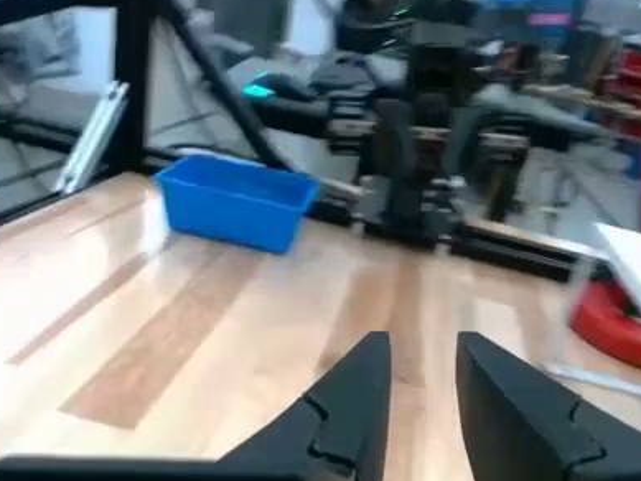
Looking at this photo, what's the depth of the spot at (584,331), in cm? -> Close to 51.7 centimeters.
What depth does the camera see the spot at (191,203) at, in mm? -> Approximately 547 millimeters.
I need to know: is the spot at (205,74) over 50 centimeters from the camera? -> yes
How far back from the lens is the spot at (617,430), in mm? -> 61 millimeters or so.
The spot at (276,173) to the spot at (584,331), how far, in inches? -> 14.9 inches or so.
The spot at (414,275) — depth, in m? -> About 0.588 meters.
